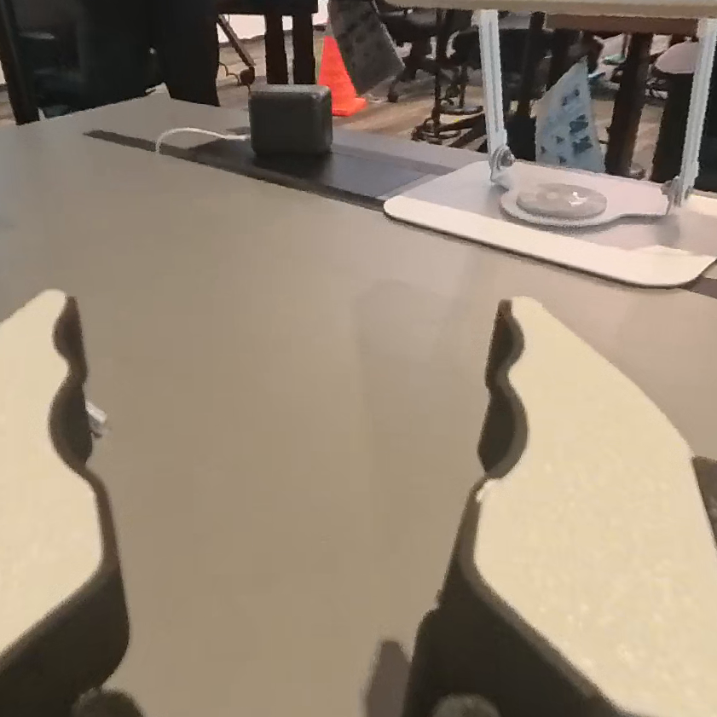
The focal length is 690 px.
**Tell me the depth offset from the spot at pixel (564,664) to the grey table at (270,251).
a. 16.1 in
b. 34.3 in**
a

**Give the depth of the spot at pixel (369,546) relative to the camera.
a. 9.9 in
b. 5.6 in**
a

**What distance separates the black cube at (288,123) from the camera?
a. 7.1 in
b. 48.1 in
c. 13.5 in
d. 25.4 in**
d

